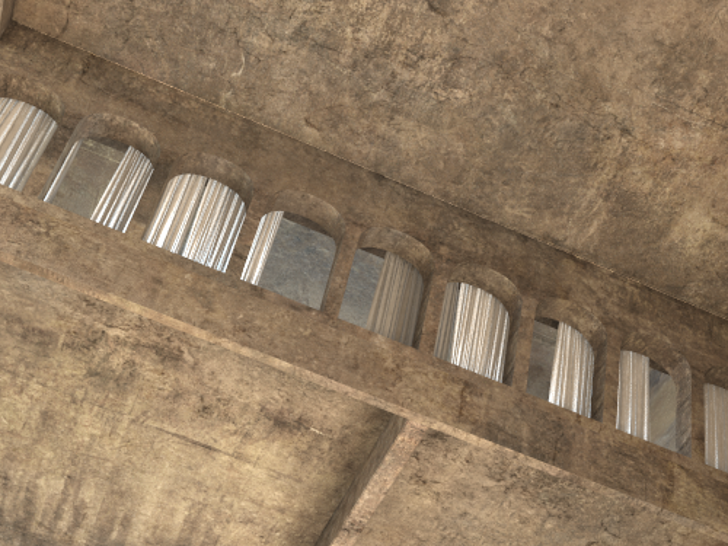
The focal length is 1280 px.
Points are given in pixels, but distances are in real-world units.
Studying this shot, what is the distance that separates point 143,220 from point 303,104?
82.4 inches

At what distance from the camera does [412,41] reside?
1148 cm

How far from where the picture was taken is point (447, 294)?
12067 millimetres

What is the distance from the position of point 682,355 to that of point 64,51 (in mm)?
6331

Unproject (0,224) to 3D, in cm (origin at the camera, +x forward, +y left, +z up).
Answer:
(1019, 285, 37)

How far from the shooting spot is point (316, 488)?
12085 millimetres

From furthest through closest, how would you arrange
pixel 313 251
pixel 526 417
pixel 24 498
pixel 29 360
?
pixel 313 251 > pixel 24 498 > pixel 29 360 > pixel 526 417

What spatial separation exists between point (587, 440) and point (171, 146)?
446 cm

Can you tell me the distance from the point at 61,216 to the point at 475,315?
3.87 meters

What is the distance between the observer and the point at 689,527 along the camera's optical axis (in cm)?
1072

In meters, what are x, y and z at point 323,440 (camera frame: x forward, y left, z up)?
(11.63, 0.37, -1.52)

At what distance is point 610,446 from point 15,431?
223 inches

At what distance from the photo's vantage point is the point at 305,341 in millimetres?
10490

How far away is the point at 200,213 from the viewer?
11631 millimetres

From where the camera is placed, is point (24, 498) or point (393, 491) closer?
point (393, 491)

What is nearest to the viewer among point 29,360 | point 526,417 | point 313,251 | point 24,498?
point 526,417

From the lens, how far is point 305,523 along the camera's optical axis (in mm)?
12456

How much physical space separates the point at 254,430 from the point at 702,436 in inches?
160

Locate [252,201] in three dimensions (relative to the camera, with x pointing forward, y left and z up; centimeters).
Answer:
(1146, 98, 61)

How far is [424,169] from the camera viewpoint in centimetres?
1228

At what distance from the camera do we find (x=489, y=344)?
11.8 m
